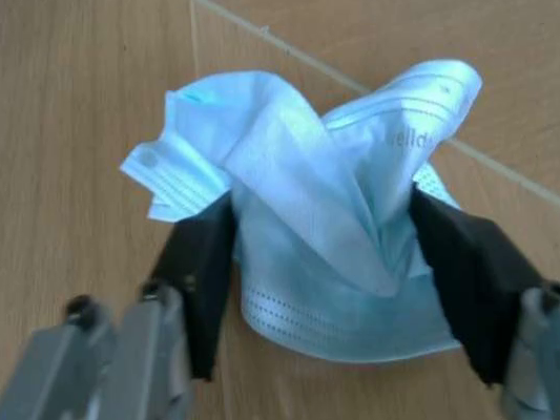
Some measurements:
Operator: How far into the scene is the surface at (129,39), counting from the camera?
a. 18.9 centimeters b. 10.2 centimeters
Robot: a
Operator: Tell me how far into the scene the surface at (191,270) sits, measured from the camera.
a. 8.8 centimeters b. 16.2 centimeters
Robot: a
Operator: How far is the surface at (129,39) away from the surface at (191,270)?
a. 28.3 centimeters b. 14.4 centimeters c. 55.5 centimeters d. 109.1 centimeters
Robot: b
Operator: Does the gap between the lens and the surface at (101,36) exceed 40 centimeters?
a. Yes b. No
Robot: b
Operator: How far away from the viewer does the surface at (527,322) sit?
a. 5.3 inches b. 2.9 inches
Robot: b
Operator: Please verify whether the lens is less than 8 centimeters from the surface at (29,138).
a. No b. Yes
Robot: a
